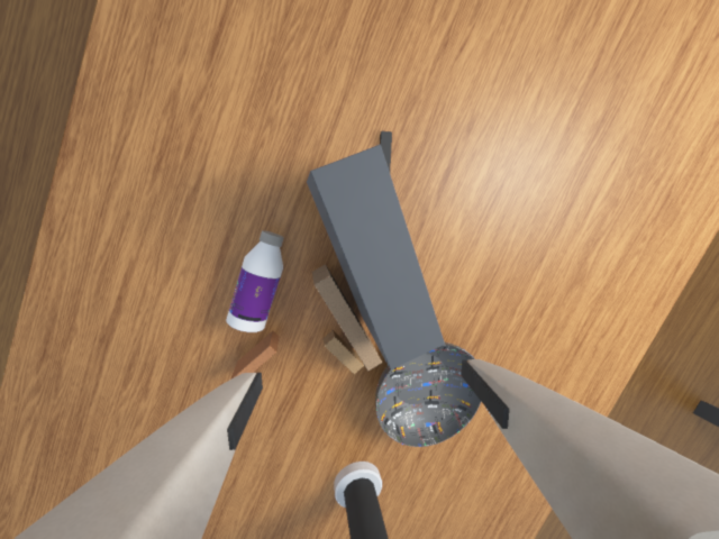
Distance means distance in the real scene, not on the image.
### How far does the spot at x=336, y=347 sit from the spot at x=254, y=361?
About 12.1 centimetres.

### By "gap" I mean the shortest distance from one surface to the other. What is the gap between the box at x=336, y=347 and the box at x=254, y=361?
About 7.0 centimetres.

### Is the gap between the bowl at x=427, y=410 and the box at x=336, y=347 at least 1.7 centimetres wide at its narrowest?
Yep.

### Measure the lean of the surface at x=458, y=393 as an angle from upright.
About 51°.

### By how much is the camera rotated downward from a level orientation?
About 72°.

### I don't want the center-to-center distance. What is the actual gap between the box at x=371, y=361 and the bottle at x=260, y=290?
About 4.3 centimetres.

